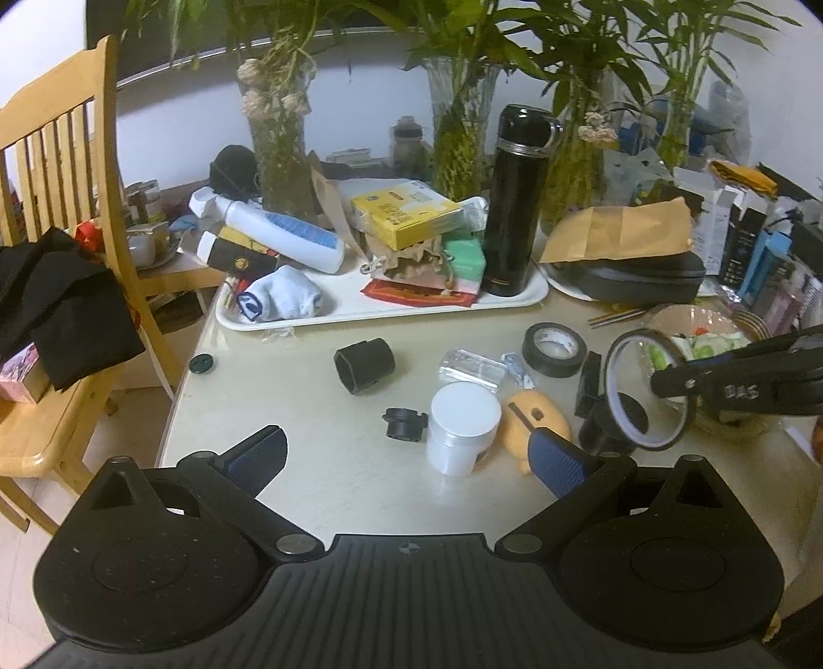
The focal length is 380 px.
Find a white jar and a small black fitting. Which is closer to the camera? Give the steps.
White jar: pixel (463, 432), depth ≈ 25.7 cm
Small black fitting: pixel (404, 424), depth ≈ 30.0 cm
Depths: 25.7 < 30.0
Answer: white jar
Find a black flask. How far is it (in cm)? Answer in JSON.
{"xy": [514, 200], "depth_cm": 40.1}
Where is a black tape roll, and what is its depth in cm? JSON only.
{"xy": [555, 349], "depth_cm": 40.5}
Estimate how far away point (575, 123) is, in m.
0.495
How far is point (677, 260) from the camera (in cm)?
41.4
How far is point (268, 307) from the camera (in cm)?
39.9
